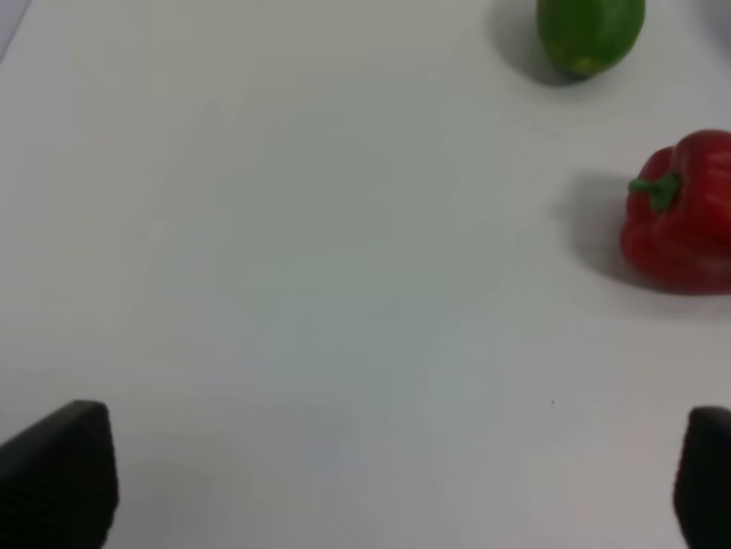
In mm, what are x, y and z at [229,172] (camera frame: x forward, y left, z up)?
(428, 88, 66)

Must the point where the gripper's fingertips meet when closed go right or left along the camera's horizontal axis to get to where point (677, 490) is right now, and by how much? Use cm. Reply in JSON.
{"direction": "right", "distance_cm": 5.1}

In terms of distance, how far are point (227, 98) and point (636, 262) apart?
27.2 cm

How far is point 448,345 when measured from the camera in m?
0.38

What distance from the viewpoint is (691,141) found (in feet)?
1.16

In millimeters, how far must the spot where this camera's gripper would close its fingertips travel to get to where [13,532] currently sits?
60

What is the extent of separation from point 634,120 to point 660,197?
0.12 m

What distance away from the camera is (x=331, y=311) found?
0.39 metres

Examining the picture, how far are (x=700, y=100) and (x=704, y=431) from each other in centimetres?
42.0

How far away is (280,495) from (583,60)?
317 millimetres

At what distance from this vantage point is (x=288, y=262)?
402mm

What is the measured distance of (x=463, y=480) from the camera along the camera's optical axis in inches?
13.73

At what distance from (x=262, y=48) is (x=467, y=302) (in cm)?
22.9

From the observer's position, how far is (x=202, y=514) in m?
0.34

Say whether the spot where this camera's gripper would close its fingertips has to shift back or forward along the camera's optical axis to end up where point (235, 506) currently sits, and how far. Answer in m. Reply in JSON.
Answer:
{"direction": "forward", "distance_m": 0.216}

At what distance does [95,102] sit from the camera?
447 mm

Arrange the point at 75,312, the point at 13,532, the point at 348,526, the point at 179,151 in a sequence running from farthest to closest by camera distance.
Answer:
the point at 179,151, the point at 75,312, the point at 348,526, the point at 13,532

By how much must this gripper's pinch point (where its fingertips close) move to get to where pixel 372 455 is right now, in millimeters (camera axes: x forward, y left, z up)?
(230, 3, -60)

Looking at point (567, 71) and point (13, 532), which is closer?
point (13, 532)

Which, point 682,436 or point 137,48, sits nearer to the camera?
point 682,436

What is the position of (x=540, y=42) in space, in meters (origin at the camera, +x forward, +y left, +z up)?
(0.490, -0.119, 0.165)

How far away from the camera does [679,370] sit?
0.38 m

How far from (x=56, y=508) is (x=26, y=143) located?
1.254 ft

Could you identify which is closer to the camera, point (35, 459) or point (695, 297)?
point (35, 459)

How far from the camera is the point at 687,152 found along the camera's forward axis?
0.35 m

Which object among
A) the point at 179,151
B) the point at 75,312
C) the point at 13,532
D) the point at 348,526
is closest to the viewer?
the point at 13,532

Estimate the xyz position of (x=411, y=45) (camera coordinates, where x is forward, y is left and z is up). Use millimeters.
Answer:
(485, -28, 163)
